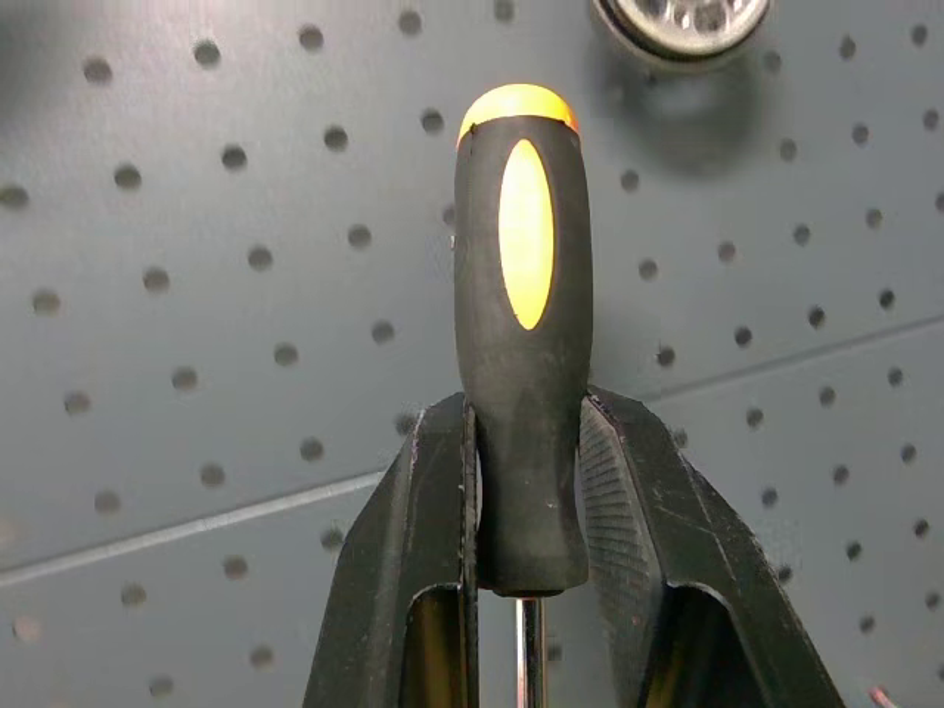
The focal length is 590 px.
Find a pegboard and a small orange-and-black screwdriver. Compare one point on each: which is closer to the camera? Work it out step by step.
Pegboard: at (221, 369), depth ≈ 16.7 cm
Small orange-and-black screwdriver: at (519, 280), depth ≈ 9.3 cm
Compare the depths: 9.3 < 16.7
Closer to the camera: small orange-and-black screwdriver
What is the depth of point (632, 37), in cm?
15.0
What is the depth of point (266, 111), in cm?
16.3
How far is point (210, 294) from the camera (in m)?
0.164
